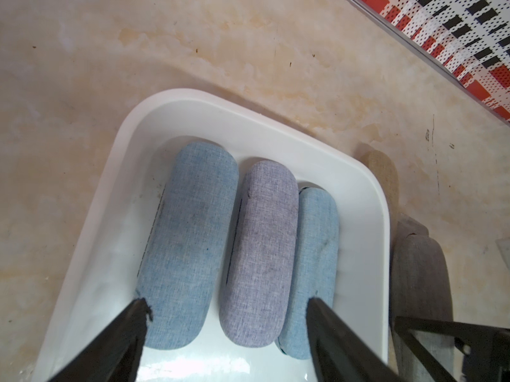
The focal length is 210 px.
Along where the gripper points, the separation between its tips and the light blue fabric case at [187, 242] is 7 cm.
With respect to the fingers, the light blue fabric case at [187, 242] is located on the left.
